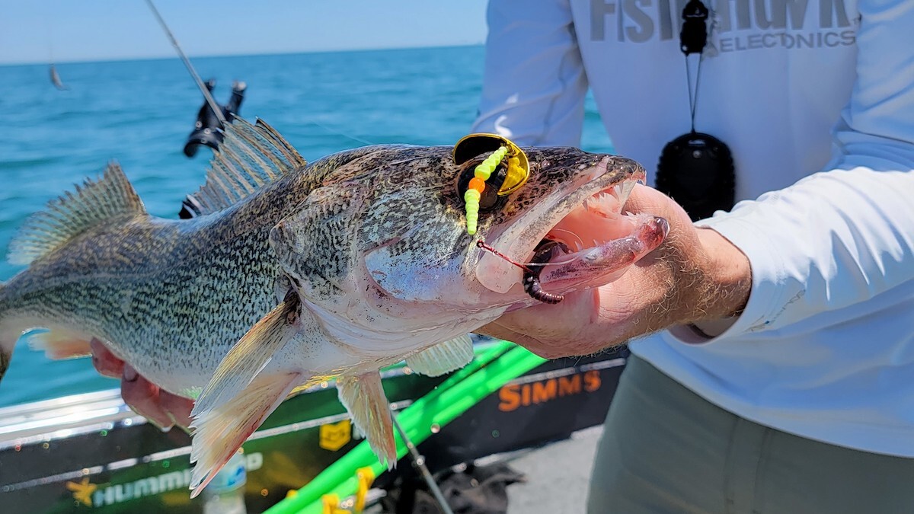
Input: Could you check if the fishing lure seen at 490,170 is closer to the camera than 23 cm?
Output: No
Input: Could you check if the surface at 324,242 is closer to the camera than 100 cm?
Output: Yes
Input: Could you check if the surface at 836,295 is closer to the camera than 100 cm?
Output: Yes
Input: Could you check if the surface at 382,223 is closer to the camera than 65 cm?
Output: Yes
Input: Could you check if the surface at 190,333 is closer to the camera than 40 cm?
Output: No
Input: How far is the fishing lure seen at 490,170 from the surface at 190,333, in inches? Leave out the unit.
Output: 11
